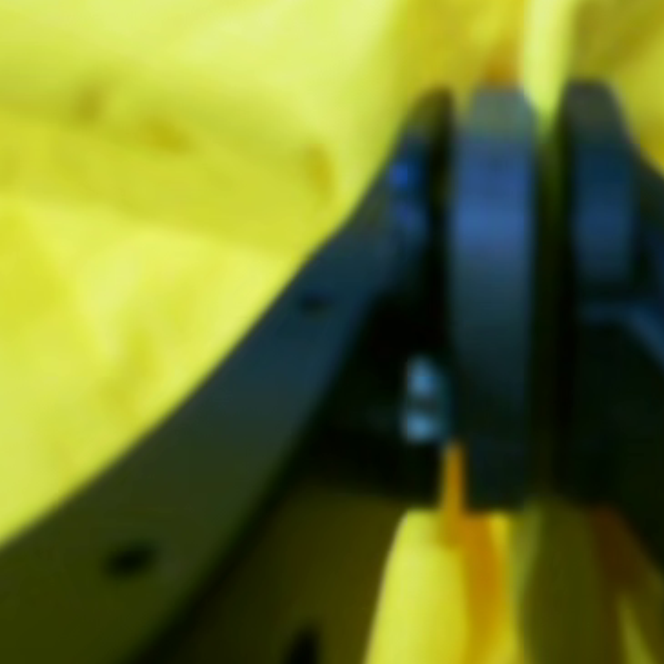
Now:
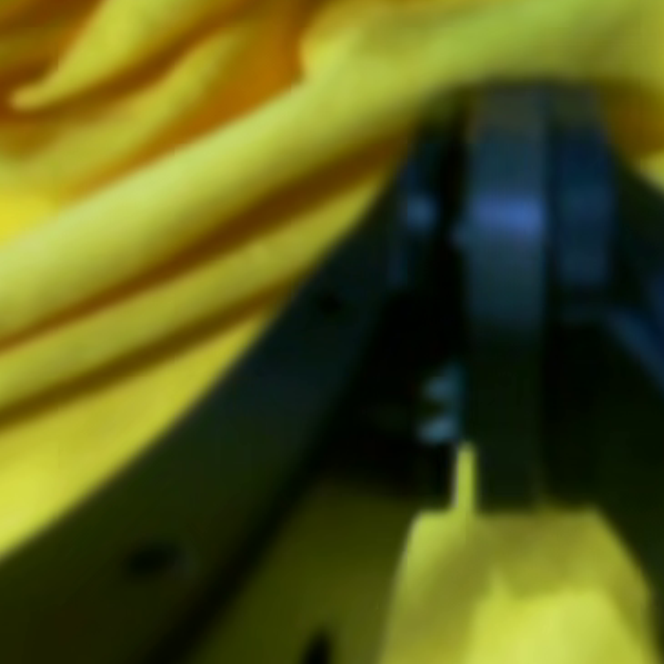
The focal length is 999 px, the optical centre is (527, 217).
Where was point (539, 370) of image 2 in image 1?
on the gripper
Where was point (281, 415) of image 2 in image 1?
on the gripper
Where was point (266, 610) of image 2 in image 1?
on the gripper
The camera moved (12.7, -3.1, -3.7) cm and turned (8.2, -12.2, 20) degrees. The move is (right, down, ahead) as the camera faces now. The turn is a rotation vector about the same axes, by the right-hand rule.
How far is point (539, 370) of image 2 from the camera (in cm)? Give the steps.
Match in image 1: it moves with the camera, so can't triangulate
Depth by eye ≈ 9.1 cm
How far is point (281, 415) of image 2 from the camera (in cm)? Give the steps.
Match in image 1: it moves with the camera, so can't triangulate
Depth by eye ≈ 7.2 cm
